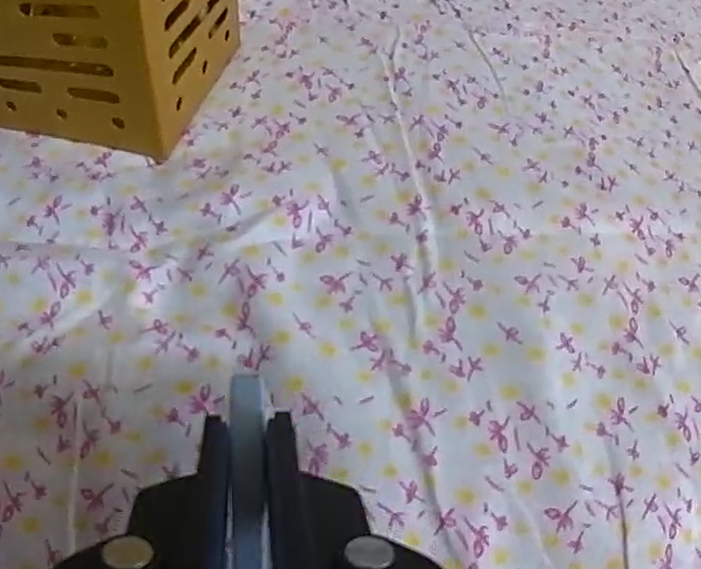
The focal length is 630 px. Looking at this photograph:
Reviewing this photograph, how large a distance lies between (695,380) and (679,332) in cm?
1.6

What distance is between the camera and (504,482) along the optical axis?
0.474 ft

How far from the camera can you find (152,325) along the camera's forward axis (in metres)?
0.161

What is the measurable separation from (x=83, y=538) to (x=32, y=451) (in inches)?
1.05

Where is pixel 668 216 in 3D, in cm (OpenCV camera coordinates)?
(11.1, -2.2, 19.7)

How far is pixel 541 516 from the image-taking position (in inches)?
5.51

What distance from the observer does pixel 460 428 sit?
15.2 cm

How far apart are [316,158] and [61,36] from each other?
89 mm

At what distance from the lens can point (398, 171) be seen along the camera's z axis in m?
0.199

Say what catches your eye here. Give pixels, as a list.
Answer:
- blue spoon (250, 568)

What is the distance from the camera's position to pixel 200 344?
159 millimetres

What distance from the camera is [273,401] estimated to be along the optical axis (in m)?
0.152

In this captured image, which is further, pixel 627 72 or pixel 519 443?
pixel 627 72

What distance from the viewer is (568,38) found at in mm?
254

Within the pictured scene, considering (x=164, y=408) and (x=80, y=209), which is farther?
(x=80, y=209)

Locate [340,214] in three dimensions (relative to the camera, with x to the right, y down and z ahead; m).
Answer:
(-0.003, -0.021, 0.187)

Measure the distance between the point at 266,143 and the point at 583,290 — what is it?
0.364ft

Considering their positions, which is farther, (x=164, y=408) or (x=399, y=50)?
(x=399, y=50)
